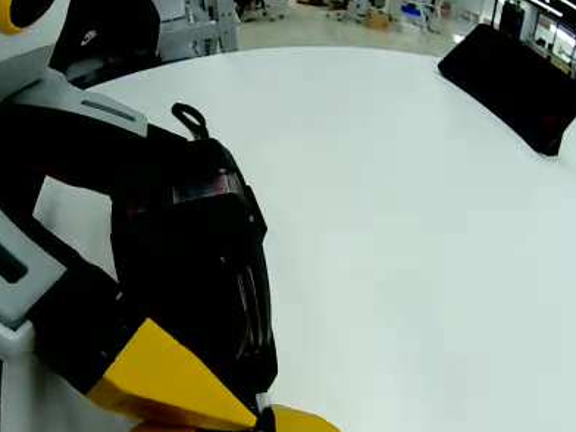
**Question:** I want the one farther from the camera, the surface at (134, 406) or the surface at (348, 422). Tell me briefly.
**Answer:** Looks like the surface at (348, 422).

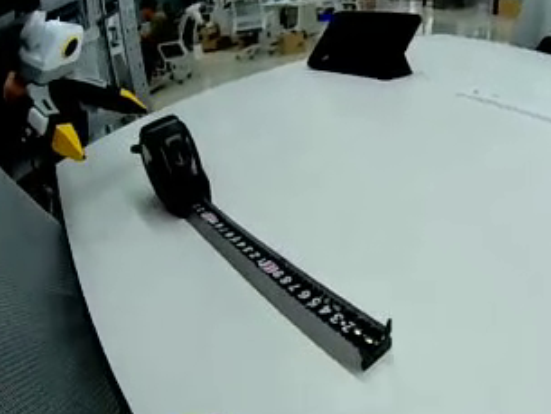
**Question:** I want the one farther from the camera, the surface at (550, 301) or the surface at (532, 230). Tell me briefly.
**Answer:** Looks like the surface at (532, 230).

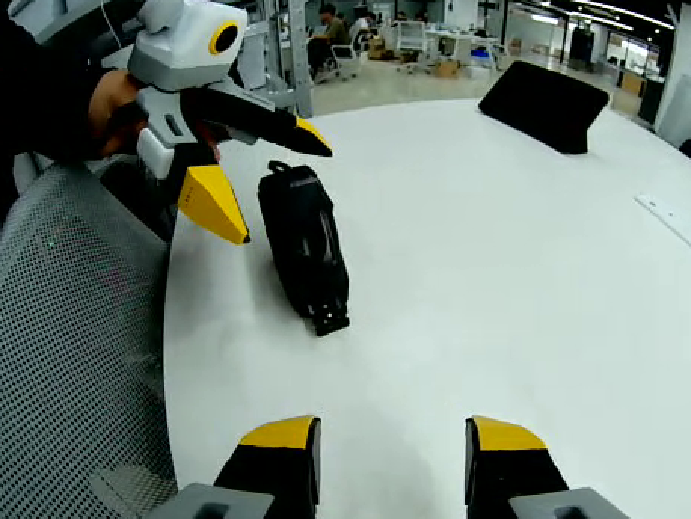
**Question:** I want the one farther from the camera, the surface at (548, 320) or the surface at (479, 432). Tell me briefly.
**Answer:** Looks like the surface at (548, 320).

